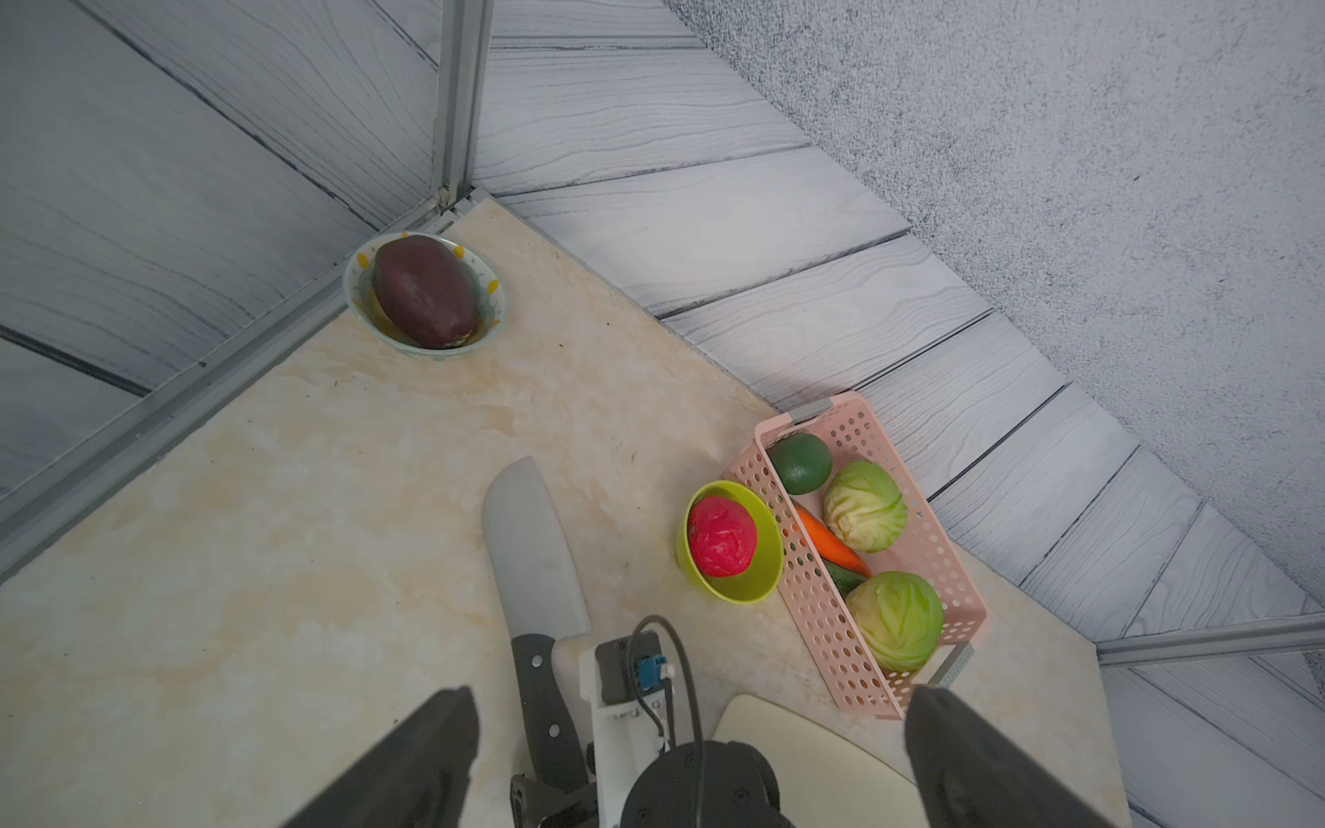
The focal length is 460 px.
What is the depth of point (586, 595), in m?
0.396
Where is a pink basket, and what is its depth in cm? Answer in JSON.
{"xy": [867, 691], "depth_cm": 42.6}
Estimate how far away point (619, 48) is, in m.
0.431
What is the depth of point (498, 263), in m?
0.501
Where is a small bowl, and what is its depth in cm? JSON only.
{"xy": [476, 268], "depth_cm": 42.9}
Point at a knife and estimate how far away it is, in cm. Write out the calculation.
Location: (540, 593)
Endpoints: (510, 632), (588, 615)
Size in the image = √((588 − 510)² + (632 − 615)²) = 80 px
Actual size ≈ 6.1 cm
Depth = focal length × actual size / size in the image = 460 × 6.1 / 80 = 35.1 cm
